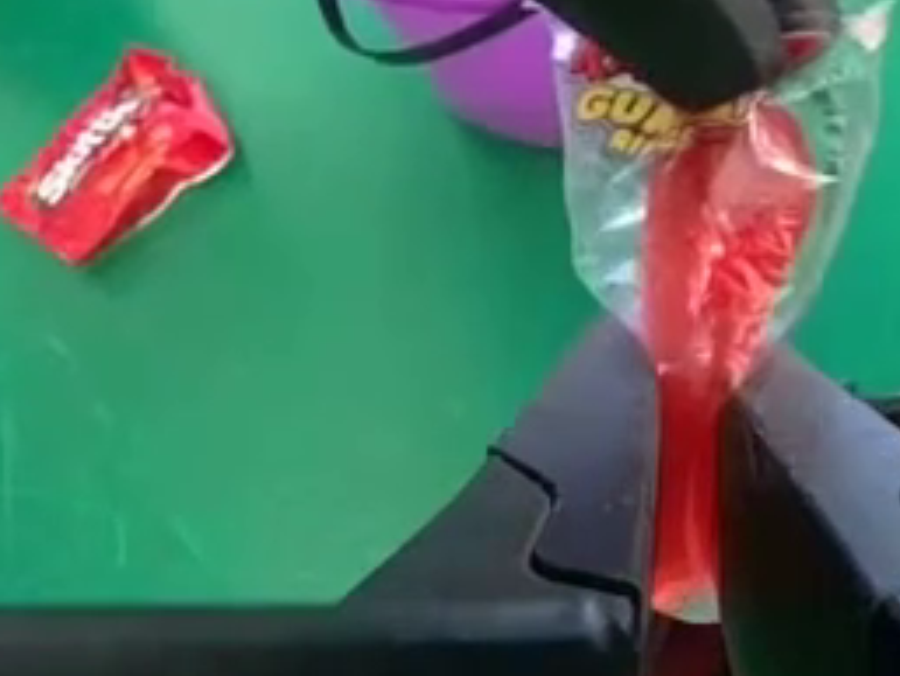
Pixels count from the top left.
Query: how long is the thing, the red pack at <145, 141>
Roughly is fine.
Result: My estimate is 3 in.
